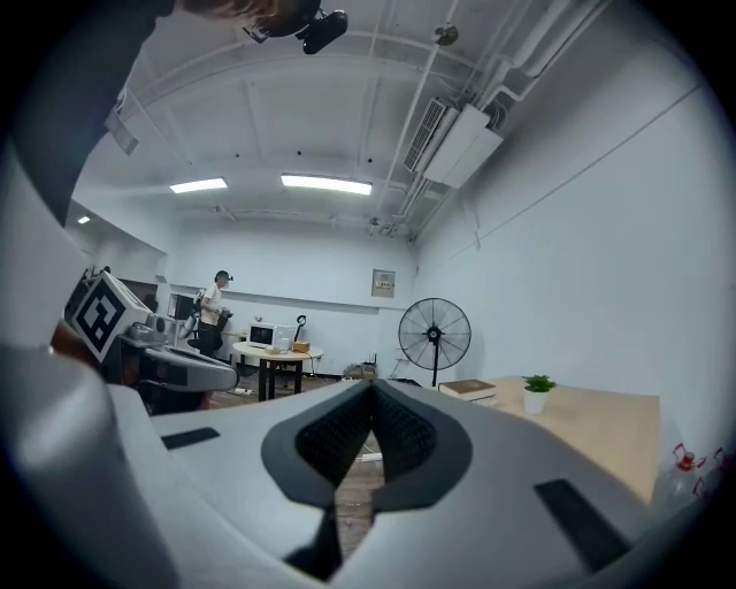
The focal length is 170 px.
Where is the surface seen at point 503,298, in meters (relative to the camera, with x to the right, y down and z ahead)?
(1.220, 0.036, 1.387)

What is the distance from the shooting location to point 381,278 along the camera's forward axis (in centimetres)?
336.1

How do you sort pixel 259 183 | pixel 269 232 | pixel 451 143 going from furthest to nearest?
pixel 269 232 > pixel 259 183 > pixel 451 143

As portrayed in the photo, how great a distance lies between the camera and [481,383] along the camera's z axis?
69.5cm

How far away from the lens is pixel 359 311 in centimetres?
324.4

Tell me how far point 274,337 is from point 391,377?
2.358 m

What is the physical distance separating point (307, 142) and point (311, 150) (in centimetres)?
13.1

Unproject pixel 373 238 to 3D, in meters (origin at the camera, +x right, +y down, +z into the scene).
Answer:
(0.032, -1.147, 3.455)

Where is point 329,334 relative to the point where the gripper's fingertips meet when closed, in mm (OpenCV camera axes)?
(-765, 672, 2980)

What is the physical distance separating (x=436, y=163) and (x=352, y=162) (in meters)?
1.231

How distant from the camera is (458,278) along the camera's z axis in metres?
2.106

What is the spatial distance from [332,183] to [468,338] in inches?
93.33

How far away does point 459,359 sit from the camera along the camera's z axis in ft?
5.141

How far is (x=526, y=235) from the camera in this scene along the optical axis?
3.754 ft

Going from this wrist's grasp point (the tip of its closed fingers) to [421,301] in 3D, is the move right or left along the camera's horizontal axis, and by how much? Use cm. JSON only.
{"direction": "right", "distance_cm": 55.9}

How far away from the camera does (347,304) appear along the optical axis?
3214 millimetres

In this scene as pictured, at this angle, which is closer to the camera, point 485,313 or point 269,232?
point 485,313

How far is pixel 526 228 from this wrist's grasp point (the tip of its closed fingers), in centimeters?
179.1

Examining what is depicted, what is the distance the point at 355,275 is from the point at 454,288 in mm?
1814

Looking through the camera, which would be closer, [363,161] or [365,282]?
[363,161]

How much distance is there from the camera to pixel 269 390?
5.726 feet

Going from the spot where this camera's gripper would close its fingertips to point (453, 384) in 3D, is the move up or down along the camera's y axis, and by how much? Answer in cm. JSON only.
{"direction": "down", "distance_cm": 36.3}

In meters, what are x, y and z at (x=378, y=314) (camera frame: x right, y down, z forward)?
(0.140, 0.381, 3.283)

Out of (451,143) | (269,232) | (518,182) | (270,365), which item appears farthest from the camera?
(269,232)

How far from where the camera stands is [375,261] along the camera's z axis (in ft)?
11.126

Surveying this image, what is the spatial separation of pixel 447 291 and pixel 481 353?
99.7 cm

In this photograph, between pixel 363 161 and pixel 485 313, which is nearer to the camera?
pixel 485 313
